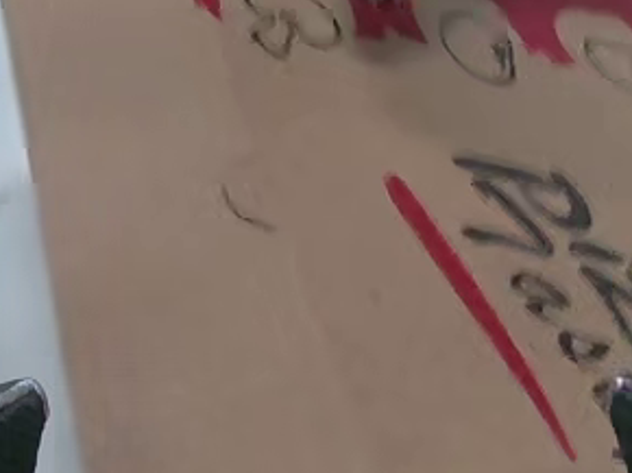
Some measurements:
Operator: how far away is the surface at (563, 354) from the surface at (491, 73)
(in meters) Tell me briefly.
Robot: roughly 0.074 meters
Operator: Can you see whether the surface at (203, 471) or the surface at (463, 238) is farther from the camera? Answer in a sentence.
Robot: The surface at (463, 238) is farther.
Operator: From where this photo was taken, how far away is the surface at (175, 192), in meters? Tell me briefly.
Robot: Depth: 0.151 meters.
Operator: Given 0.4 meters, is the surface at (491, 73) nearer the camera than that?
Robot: yes
